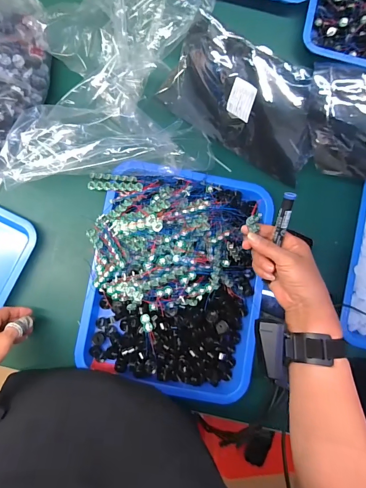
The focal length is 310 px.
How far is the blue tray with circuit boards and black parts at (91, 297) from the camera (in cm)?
52.2
